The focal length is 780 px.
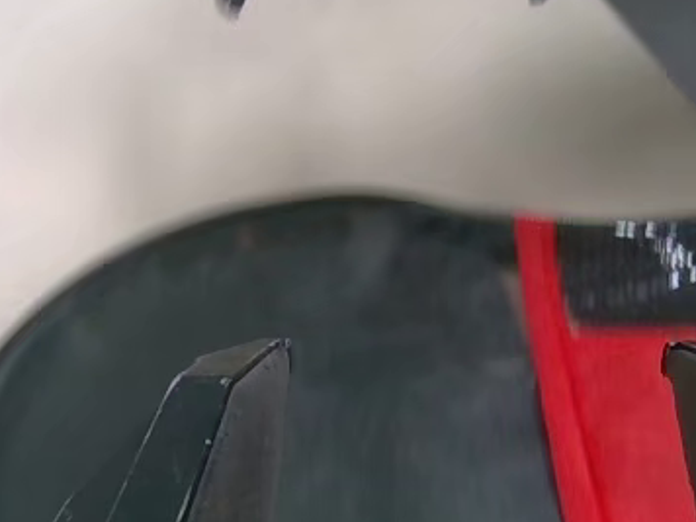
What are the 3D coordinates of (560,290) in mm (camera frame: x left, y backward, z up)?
(-66, -234, -9)

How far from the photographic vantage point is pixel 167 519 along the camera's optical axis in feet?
0.208

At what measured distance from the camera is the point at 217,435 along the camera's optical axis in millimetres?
72

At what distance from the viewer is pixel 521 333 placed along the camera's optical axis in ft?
0.752

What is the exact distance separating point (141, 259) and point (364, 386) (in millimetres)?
90

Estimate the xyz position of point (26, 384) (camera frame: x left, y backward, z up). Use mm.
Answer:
(93, -229, -36)

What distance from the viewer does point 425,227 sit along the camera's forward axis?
261 mm

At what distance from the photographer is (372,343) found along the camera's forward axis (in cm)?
23.4

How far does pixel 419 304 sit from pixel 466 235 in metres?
0.031

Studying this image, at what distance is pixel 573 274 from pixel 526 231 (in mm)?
24

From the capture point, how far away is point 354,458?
0.684ft

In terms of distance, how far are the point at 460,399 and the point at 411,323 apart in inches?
1.24

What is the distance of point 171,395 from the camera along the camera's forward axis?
0.077 m

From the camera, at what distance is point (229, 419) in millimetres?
75

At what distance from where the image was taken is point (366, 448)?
0.210 metres

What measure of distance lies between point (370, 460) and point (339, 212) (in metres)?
0.092

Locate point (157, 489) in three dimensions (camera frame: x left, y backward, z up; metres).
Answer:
(0.016, -0.066, -0.020)
